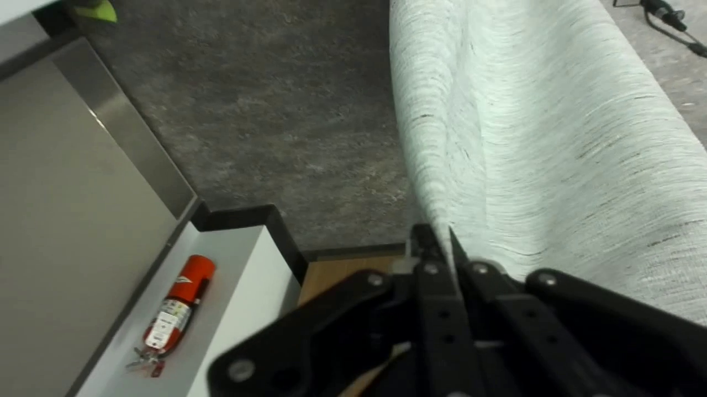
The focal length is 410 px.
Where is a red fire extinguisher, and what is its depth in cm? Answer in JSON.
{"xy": [168, 327], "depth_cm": 171.7}
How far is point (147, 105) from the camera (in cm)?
185.3
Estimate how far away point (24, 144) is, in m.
1.527
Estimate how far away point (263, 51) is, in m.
1.554
